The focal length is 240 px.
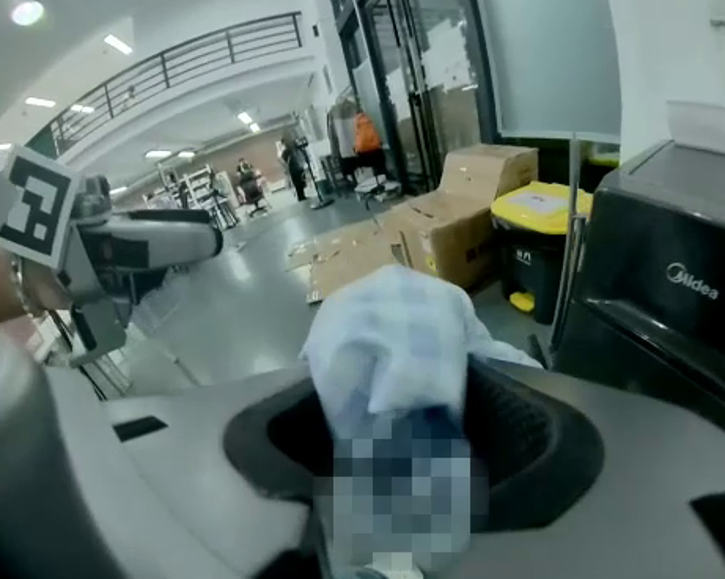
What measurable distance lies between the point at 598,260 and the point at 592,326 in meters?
0.08

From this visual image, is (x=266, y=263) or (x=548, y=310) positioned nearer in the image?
(x=548, y=310)

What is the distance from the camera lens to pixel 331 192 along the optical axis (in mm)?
4147

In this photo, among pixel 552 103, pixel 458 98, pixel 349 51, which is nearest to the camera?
pixel 552 103

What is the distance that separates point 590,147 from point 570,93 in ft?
1.33

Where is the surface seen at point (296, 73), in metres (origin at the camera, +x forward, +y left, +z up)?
(3.123, 1.361, 3.667)

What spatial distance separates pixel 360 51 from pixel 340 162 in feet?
5.43

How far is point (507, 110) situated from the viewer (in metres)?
1.04

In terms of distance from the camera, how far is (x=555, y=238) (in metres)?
0.62

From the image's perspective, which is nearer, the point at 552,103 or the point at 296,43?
the point at 552,103

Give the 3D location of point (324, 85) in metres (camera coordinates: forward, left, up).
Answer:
(3.094, 0.787, 3.310)

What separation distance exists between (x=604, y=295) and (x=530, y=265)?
0.79 meters

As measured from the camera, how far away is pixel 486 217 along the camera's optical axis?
0.97 metres

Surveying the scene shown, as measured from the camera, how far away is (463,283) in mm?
1136

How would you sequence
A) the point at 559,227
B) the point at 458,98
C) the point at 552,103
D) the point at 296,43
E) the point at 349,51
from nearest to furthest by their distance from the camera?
the point at 559,227
the point at 552,103
the point at 458,98
the point at 349,51
the point at 296,43

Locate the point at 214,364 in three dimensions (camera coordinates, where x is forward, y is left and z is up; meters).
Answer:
(1.472, 0.953, -0.501)

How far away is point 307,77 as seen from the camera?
3.43 metres

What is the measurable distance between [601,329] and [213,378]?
1740 mm

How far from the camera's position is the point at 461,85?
1207mm

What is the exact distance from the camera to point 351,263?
1894 millimetres

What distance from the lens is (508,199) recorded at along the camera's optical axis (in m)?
0.81

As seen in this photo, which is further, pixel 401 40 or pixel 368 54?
pixel 368 54

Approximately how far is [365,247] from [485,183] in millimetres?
1214
